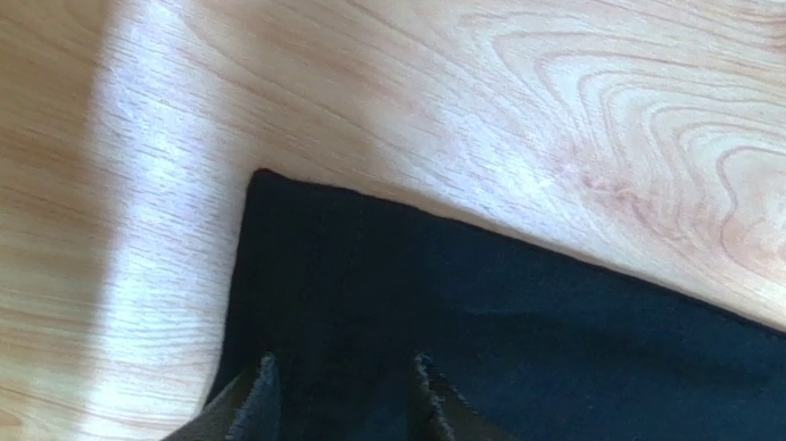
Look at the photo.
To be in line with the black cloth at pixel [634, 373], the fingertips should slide 63 millimeters to the right.
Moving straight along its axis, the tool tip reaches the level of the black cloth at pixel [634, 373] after 6 millimeters.
